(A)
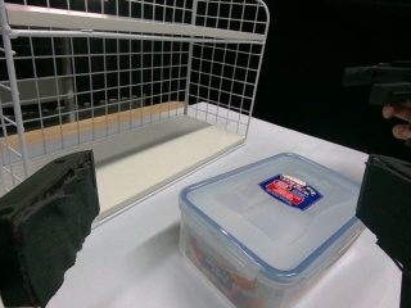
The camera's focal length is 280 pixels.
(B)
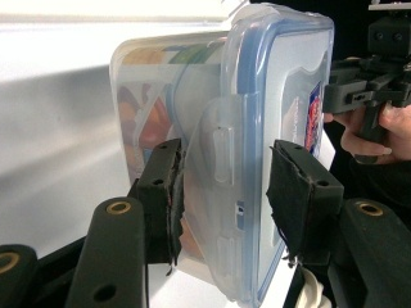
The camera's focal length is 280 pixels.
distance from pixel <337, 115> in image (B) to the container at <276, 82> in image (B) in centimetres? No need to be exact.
21 cm.
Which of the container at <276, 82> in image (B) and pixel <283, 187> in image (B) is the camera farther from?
The container at <276, 82> in image (B).
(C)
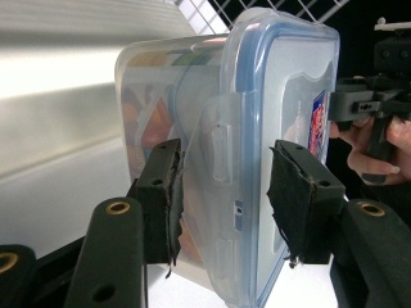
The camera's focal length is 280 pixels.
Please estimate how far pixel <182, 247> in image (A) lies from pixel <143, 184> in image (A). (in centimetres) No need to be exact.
12 cm.
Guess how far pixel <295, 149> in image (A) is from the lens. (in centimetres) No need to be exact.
55 cm.
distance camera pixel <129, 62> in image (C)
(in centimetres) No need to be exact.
14 cm.
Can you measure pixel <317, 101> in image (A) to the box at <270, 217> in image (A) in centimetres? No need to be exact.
66 cm.
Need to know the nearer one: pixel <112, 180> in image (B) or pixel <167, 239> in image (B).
Pixel <167, 239> in image (B).
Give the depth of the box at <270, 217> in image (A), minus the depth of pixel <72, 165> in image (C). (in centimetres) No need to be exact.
5 cm.
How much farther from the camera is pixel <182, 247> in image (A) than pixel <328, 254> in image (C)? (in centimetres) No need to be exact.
18 cm.
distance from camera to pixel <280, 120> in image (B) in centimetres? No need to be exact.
16 cm.
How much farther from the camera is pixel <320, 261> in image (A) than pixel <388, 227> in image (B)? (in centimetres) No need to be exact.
14 cm.
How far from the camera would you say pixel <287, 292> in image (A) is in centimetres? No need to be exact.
19 cm.
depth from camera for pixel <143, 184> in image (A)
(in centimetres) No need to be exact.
35 cm.
